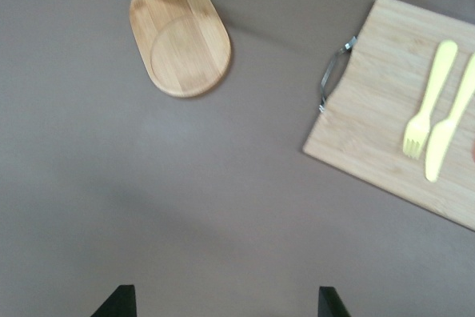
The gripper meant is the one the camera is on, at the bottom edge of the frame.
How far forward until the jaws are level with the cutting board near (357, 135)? 25.7 centimeters
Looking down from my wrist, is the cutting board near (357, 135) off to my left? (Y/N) N
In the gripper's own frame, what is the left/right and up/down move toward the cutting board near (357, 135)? right 15.7 centimeters, up 10.8 centimeters
